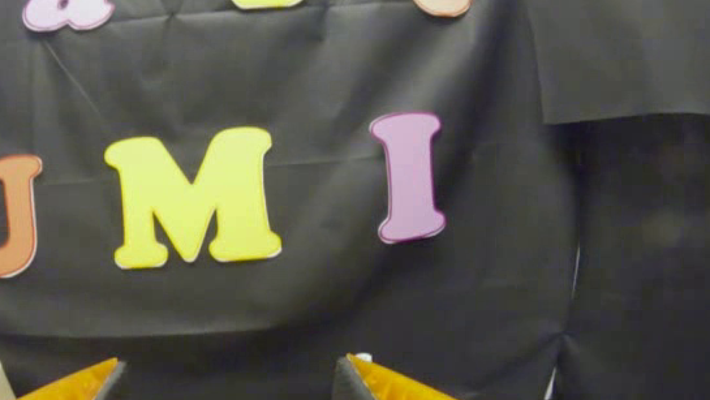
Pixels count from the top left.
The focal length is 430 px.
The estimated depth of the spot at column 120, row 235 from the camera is 779 mm.
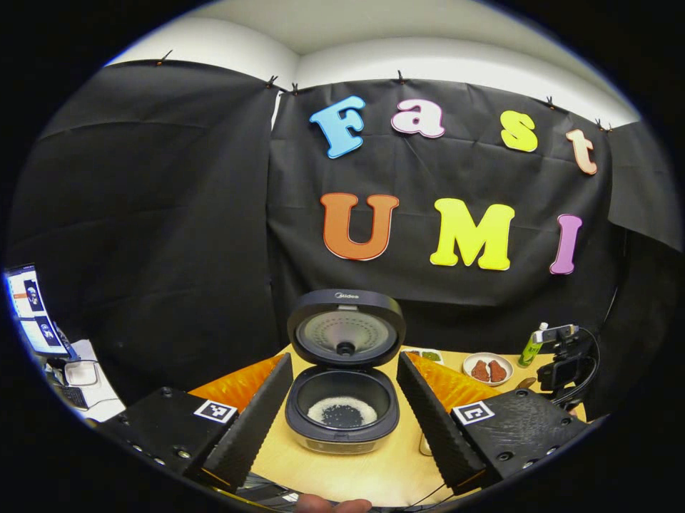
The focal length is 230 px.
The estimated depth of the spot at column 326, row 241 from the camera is 954 mm.
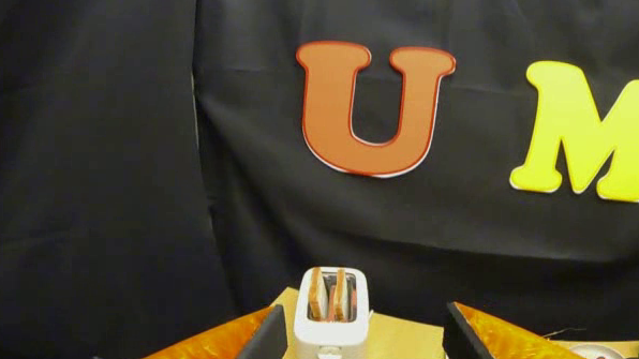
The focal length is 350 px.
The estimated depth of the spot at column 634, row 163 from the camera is 467 mm.
